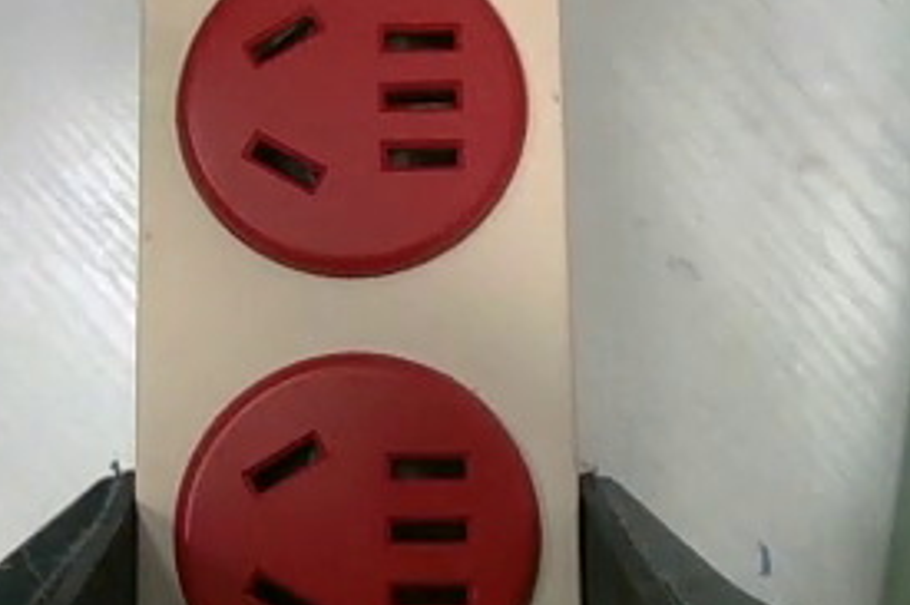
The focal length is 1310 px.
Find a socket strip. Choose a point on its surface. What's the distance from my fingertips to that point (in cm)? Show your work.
Where the fingertips would meet: at (361, 511), depth ≈ 14.9 cm
Socket strip: at (349, 289), depth ≈ 13.1 cm
Ahead = object depth - fingertip depth = 13.1 - 14.9 = -1.8 cm
Right of the fingertips ≈ -0.1 cm
Down from the fingertips ≈ -2.4 cm
Total distance = √(ahead² + right² + down²) = √((-1.8)² + (-0.1)² + (-2.4)²) = 3.0 cm
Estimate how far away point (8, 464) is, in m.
0.229
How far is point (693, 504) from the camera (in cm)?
20.2
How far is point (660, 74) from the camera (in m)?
0.206
